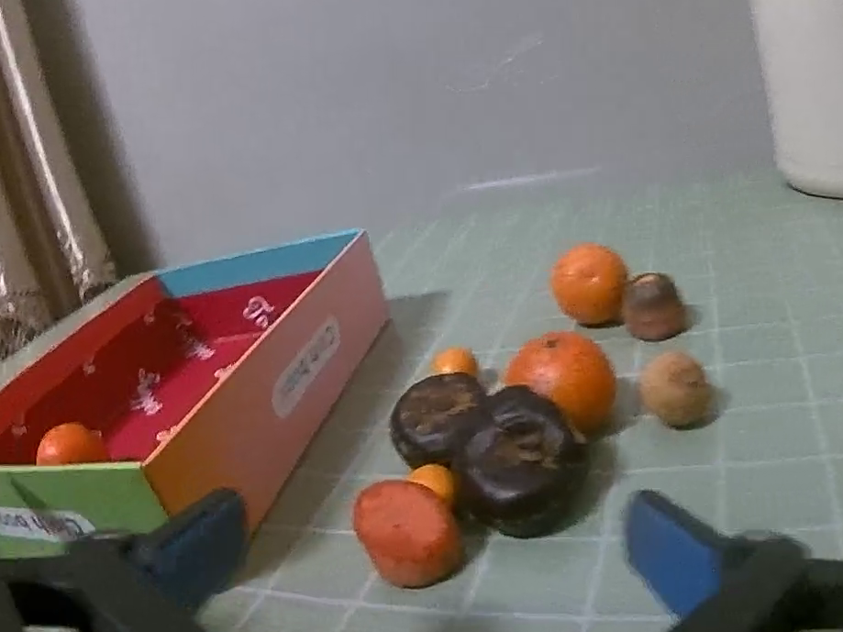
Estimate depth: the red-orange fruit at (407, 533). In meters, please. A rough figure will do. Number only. 0.21
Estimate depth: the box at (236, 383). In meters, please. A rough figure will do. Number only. 0.26
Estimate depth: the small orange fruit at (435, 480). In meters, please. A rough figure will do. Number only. 0.23
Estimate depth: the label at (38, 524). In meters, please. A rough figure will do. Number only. 0.24
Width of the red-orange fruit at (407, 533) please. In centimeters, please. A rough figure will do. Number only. 3
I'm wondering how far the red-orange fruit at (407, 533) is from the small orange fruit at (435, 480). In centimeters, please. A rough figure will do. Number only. 3
